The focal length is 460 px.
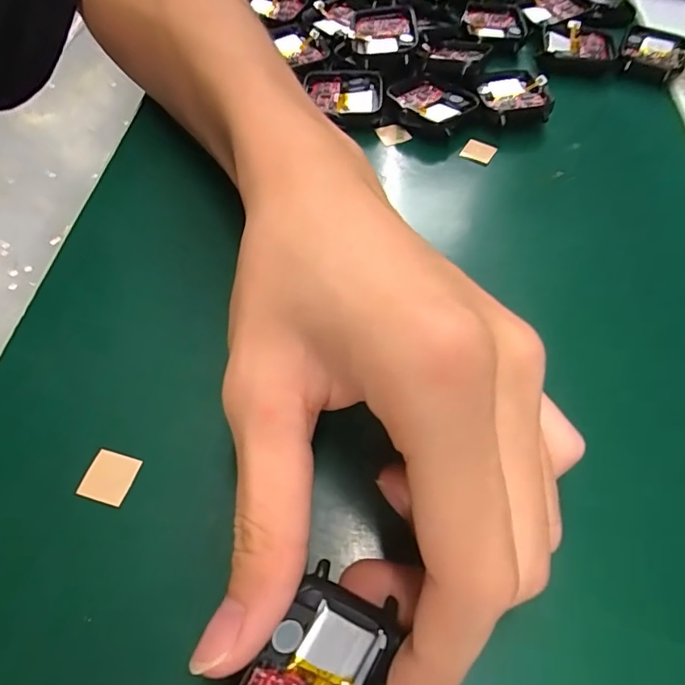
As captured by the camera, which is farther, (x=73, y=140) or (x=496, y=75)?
(x=73, y=140)

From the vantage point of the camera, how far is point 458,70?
246 mm

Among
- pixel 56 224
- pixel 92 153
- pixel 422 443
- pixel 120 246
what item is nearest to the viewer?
pixel 422 443

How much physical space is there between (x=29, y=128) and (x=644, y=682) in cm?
179.5

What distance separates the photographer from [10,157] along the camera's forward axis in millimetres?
1306

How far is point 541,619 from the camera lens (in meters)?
0.369

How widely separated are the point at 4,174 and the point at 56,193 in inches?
6.25

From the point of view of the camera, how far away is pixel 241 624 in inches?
4.04

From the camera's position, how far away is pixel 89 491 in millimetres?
148

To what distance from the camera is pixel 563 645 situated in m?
0.359

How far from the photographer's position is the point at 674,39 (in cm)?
27.9

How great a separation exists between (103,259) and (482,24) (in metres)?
0.265

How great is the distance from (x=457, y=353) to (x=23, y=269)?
51.91 inches

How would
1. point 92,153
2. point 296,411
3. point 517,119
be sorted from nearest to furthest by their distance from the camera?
point 296,411 → point 517,119 → point 92,153

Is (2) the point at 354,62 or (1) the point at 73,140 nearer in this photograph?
(2) the point at 354,62

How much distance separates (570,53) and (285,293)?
267 millimetres

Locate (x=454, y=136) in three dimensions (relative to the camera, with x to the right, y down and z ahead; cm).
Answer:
(5.7, -10.5, 23.6)

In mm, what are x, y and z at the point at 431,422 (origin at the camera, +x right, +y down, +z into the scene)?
(18, 16, 92)

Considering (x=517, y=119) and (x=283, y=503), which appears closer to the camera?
(x=283, y=503)

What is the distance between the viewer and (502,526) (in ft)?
0.307

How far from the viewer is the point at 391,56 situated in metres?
0.252

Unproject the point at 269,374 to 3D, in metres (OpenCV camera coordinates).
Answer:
(-0.019, 0.008, 0.119)

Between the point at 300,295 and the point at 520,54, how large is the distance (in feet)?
0.837
